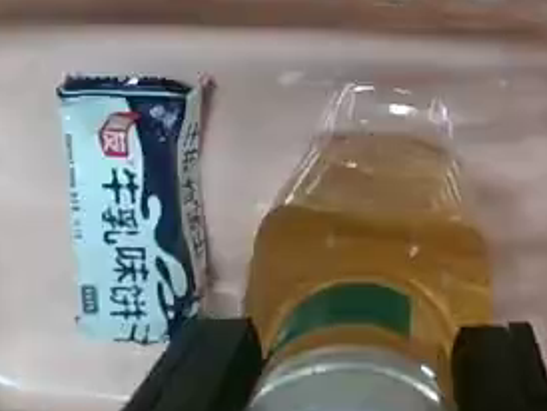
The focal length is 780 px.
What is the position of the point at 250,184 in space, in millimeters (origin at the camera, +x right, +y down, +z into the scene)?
(-7, -8, 279)

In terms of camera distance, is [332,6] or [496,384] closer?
[496,384]

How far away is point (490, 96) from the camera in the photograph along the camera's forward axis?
256 mm

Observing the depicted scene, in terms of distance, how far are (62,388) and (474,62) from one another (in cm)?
19.2

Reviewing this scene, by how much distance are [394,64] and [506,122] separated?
44 millimetres

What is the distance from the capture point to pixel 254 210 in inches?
11.09

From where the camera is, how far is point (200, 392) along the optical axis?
124 millimetres

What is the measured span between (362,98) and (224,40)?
2.01 inches

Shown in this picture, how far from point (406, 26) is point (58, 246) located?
0.147 meters

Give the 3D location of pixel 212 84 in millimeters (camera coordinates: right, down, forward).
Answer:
(-21, -42, 271)

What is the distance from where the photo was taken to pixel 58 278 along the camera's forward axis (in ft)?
0.987

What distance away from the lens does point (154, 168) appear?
0.262m

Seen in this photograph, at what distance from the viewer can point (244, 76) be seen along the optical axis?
10.58 inches

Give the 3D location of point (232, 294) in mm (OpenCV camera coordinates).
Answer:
(-14, 31, 292)

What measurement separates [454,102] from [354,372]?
0.158 meters

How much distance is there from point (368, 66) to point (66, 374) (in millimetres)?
159

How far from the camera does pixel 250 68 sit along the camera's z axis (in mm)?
268

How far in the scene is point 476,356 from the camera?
0.422 feet

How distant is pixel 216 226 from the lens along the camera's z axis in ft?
0.937
